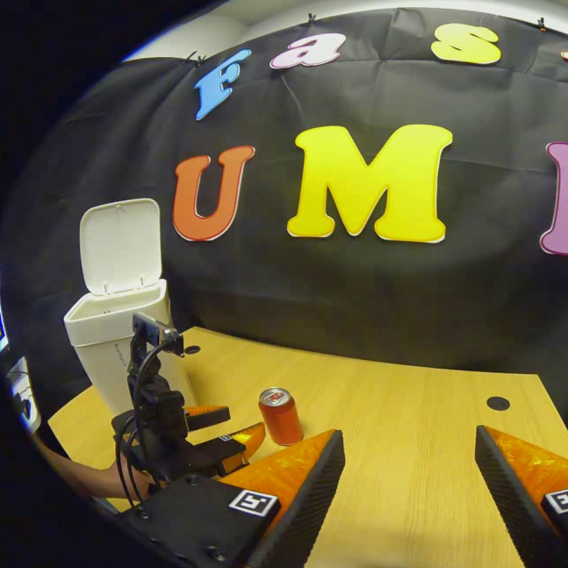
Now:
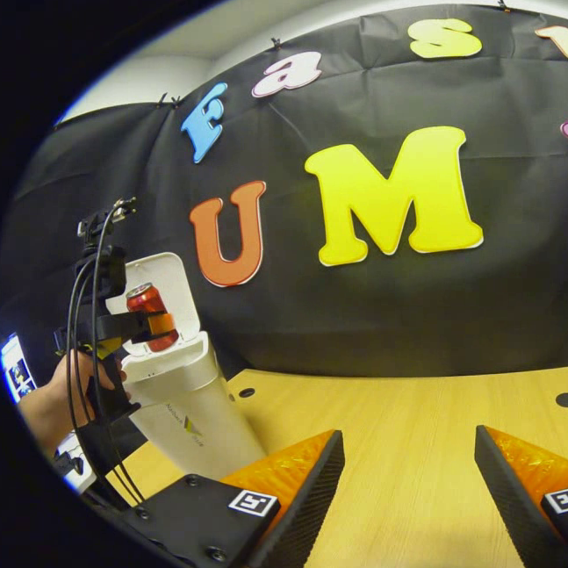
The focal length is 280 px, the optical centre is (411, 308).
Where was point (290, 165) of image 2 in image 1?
[282, 136]
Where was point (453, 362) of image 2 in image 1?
[392, 349]
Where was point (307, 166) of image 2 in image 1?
[298, 140]
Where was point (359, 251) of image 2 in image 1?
[326, 227]
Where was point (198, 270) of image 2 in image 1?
[171, 221]
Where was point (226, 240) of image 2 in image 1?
[204, 196]
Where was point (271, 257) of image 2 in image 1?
[242, 220]
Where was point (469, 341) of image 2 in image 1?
[411, 331]
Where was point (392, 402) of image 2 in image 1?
[327, 379]
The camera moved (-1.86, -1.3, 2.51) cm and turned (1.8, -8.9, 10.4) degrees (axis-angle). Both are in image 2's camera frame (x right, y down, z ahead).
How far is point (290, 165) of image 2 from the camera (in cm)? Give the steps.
Same point in image 1: (282, 136)
Lens distortion: too large to triangulate
Depth by eye ~ 53.7 cm
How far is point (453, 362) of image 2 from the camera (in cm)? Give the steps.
Same point in image 1: (392, 349)
Lens distortion: too large to triangulate
Depth by eye ~ 65.9 cm
